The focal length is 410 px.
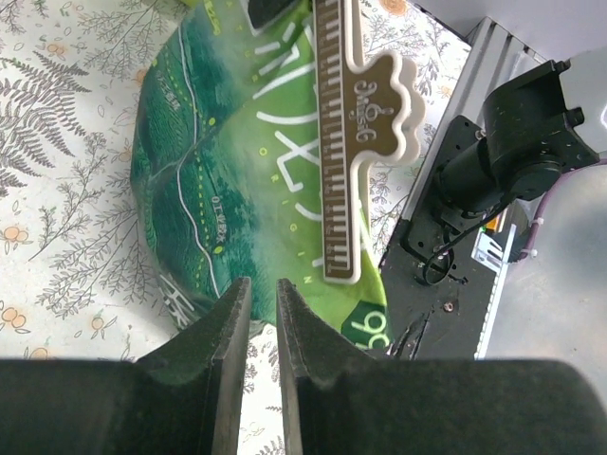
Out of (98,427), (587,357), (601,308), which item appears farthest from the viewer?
(601,308)

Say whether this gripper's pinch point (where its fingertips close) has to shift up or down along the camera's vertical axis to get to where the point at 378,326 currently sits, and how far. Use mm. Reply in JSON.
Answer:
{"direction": "down", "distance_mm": 23}

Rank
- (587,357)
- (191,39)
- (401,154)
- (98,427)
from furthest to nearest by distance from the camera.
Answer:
1. (587,357)
2. (191,39)
3. (401,154)
4. (98,427)

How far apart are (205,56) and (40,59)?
0.747 ft

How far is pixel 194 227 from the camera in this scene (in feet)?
0.685

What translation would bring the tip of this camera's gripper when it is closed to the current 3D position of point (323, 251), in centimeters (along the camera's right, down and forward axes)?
(2.3, -0.9, 3.6)

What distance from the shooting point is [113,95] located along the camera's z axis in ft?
1.162

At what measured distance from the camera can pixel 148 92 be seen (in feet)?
0.793

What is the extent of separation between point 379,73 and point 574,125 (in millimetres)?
224

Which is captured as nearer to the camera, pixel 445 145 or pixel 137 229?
pixel 137 229

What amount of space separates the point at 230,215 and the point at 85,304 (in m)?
0.164

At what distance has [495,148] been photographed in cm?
35.1

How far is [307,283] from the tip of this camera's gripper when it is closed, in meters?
0.043

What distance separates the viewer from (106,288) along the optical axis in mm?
296

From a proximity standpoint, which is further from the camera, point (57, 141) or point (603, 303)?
point (603, 303)

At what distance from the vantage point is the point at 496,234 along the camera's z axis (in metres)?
0.462

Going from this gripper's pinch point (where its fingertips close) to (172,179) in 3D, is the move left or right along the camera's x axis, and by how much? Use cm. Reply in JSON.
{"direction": "left", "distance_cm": 5.6}

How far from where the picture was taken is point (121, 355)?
284 millimetres

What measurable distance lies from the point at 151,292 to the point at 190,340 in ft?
0.797

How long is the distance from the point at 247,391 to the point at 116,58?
1.050 feet

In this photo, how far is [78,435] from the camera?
2.8 centimetres

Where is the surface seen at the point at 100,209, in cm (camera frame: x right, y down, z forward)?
(-16.4, -1.4, 31.5)

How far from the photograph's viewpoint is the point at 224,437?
7.0 cm

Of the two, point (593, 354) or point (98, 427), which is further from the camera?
point (593, 354)

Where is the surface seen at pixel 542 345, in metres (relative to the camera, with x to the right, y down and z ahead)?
(0.239, 0.119, 0.428)

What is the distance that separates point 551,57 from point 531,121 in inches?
14.95

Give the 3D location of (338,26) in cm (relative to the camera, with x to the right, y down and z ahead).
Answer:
(1.4, -8.6, 17.7)
